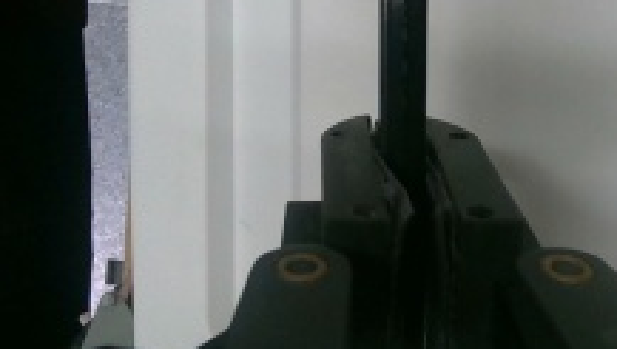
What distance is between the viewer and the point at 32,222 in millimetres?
1131

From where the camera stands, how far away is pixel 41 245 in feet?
3.769

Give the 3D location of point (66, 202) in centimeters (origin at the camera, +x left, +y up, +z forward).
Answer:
(44.7, -5.1, 117.7)

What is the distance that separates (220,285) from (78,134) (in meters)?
1.026

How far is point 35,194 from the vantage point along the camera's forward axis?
1.128 metres

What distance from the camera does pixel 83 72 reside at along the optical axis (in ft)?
3.833

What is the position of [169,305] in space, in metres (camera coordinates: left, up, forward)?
(0.055, -0.052, 0.254)

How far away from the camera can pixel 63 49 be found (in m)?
1.129

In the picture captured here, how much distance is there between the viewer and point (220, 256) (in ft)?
0.784

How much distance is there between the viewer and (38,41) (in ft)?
3.569

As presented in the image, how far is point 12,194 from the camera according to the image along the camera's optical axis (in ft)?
3.604

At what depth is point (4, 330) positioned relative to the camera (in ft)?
3.671

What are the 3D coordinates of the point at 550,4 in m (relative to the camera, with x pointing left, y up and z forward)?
(-0.068, 0.048, 0.168)

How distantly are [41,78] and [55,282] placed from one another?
1.233 ft
